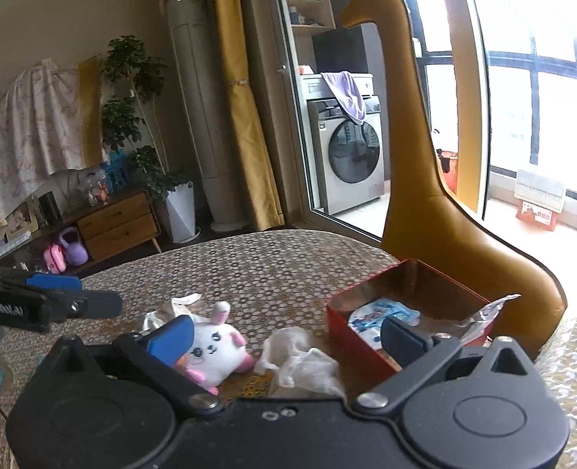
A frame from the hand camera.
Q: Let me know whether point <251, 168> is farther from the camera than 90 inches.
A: no
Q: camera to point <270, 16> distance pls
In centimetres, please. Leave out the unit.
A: 127.4
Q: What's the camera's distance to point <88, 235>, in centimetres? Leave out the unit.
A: 147.9
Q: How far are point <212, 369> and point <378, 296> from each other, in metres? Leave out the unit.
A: 0.269
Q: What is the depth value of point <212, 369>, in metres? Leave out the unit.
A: 0.308
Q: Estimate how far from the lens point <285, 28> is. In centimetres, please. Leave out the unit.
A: 129.8
